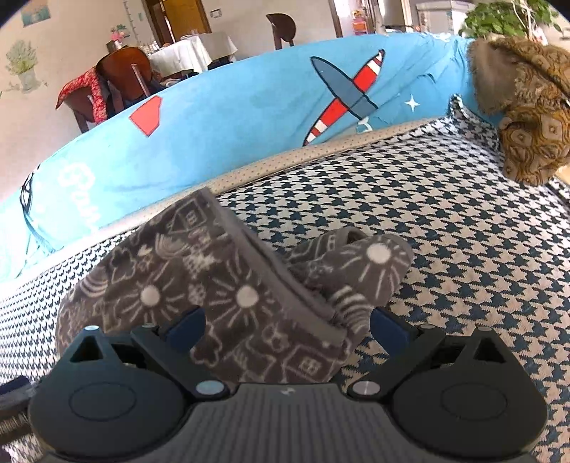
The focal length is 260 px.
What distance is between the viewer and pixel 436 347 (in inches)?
2.77

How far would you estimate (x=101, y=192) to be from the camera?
368mm

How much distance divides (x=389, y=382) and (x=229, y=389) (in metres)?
0.040

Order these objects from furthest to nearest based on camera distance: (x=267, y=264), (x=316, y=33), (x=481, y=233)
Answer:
(x=316, y=33)
(x=481, y=233)
(x=267, y=264)

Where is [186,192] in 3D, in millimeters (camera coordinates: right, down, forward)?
(-156, -86, 385)

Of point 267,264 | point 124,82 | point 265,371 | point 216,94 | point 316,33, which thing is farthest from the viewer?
point 316,33

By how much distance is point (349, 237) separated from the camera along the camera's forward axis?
0.688 feet

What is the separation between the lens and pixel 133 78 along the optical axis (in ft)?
3.360

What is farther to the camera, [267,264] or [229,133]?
[229,133]

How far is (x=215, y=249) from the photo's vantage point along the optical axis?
0.197 metres

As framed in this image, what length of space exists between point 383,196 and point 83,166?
469 millimetres

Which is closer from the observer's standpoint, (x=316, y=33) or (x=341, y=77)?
(x=341, y=77)

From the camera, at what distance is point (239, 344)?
0.550ft

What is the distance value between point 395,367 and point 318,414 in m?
0.027

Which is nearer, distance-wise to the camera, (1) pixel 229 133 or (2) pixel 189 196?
(2) pixel 189 196

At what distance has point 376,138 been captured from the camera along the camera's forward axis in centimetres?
36.9

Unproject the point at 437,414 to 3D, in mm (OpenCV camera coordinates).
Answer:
(33, 36, 43)

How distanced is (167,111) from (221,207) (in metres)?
0.233

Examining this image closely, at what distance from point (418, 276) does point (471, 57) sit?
40.3 centimetres

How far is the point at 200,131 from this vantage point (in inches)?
14.01

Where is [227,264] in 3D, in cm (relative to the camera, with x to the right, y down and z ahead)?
(-4.3, 1.2, 19.0)

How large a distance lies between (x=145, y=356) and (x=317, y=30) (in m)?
3.975

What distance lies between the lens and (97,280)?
199 mm
